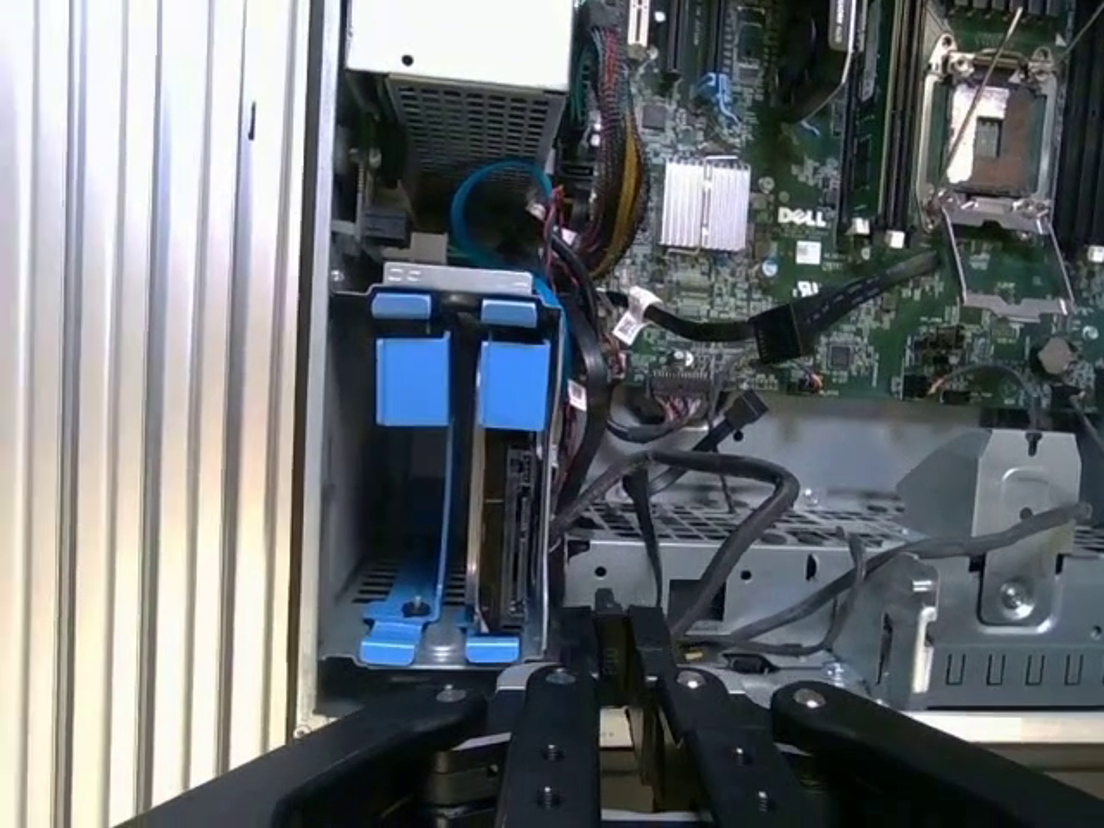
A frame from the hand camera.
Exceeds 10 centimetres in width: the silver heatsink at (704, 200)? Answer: No.
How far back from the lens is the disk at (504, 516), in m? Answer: The camera is 0.214 metres from the disk at (504, 516).
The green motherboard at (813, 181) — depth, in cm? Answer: The depth is 35.0 centimetres.
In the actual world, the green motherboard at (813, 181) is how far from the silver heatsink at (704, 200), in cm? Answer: roughly 6.3 centimetres
